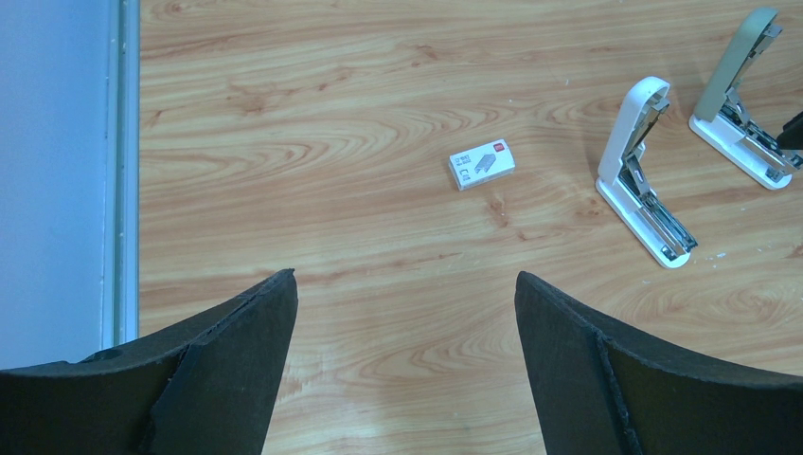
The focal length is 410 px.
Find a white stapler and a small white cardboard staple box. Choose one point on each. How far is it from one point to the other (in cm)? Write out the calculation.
White stapler: pixel (626, 190), depth ≈ 35.9 cm
Small white cardboard staple box: pixel (483, 163), depth ≈ 37.1 cm
Offset across the image ≈ 12.7 cm
Depth offset = 37.1 - 35.9 = 1.2 cm
Total distance = sqrt(offset across the image^2 + depth offset^2) = sqrt(12.7^2 + 1.2^2) = 12.8 cm
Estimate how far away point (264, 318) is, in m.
0.113
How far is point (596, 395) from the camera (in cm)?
8.6
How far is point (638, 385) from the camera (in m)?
0.071
